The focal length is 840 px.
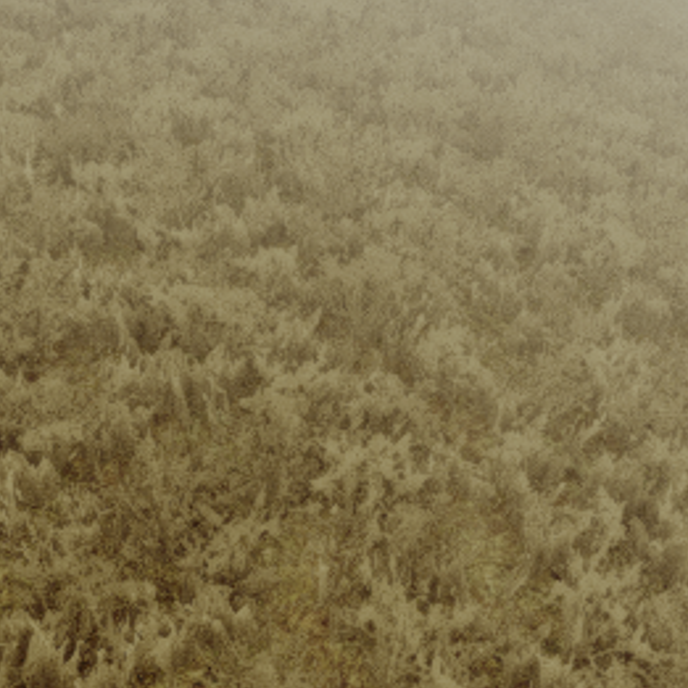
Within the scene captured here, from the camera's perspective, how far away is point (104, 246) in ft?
20.1

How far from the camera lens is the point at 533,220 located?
680cm

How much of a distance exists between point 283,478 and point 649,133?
5850 mm

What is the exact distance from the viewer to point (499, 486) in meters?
5.14

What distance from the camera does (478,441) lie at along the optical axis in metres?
5.35

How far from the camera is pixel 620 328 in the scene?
5831mm

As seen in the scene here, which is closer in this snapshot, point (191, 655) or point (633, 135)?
point (191, 655)

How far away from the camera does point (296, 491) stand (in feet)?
16.0

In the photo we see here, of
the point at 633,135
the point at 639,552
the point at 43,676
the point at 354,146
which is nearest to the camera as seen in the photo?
the point at 43,676

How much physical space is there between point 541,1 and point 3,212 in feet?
25.6

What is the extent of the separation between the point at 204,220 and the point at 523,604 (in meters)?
3.47

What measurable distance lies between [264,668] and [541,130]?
5318mm

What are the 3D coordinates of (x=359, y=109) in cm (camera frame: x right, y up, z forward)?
(15, 226, 784)

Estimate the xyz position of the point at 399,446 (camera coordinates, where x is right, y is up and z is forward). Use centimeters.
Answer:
(28, -49, 452)

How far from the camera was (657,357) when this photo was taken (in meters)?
5.91

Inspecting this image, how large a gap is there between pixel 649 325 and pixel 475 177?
1.71 m

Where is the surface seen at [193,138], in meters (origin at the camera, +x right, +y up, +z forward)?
(-1.35, 1.85, 7.37)

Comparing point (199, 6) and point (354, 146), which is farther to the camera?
point (199, 6)

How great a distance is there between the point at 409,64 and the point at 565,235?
2.80 meters

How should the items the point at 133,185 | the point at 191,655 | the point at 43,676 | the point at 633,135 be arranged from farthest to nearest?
1. the point at 633,135
2. the point at 133,185
3. the point at 191,655
4. the point at 43,676

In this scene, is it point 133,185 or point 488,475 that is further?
point 133,185

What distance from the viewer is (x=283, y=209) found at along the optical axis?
6.24 m

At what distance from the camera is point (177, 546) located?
4249 mm
